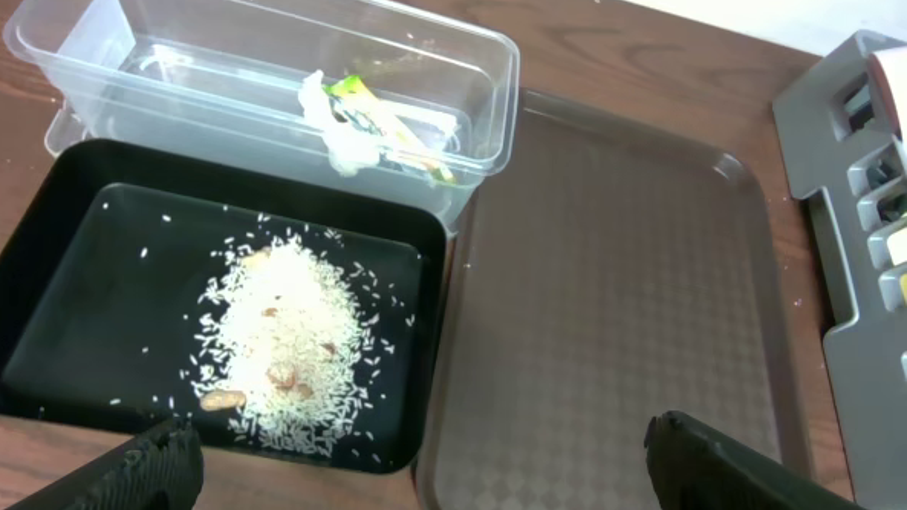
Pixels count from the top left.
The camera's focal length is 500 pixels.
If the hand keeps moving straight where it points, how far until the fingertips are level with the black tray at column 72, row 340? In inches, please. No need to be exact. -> 8
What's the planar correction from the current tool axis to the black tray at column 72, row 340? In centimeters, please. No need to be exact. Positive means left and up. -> [+23, -11]
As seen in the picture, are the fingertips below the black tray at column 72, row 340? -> yes
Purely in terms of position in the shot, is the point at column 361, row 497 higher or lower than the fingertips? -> lower
